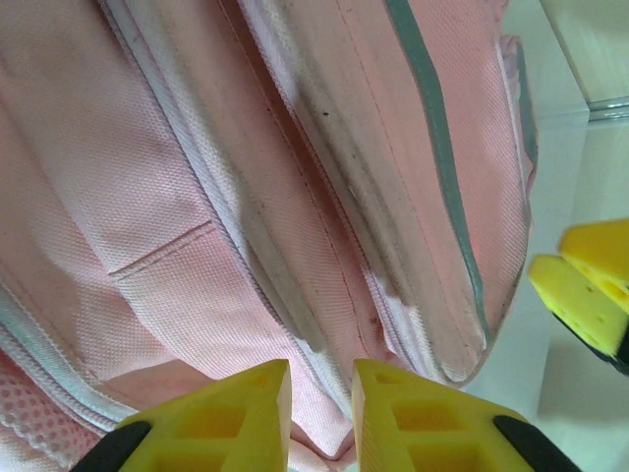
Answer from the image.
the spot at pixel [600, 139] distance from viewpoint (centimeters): 71.9
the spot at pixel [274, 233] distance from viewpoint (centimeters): 9.8
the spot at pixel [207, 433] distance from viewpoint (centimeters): 7.0
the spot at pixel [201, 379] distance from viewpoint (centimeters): 13.0
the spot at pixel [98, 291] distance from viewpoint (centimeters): 10.9
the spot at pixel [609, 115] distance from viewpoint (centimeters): 70.7
